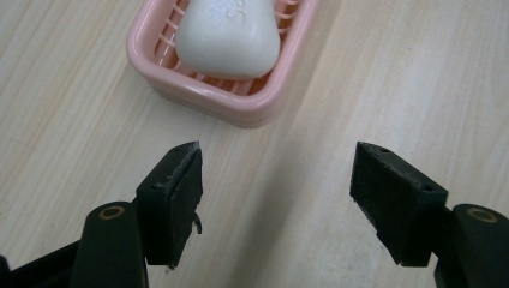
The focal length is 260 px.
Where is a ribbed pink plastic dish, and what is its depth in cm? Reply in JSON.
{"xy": [244, 101], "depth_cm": 12.4}
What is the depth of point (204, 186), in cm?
15.3
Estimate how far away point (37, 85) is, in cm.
16.3
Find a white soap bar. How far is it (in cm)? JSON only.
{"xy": [227, 39], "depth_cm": 11.5}
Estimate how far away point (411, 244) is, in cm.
7.1
